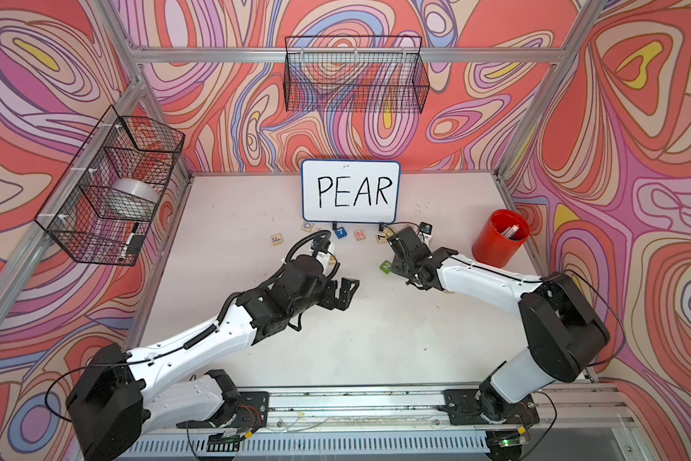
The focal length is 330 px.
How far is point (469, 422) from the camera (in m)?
0.73
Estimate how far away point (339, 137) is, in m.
1.16
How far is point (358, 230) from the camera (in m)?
1.05
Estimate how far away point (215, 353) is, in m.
0.50
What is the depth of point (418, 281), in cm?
68.6
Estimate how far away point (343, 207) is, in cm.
104.1
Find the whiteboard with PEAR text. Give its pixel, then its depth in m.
(343, 191), 1.026 m
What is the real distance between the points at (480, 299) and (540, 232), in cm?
63.9
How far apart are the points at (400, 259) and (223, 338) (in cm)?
41.3
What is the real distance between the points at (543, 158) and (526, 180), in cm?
10.0
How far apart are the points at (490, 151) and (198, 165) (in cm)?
108.0
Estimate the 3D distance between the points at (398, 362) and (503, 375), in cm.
26.8
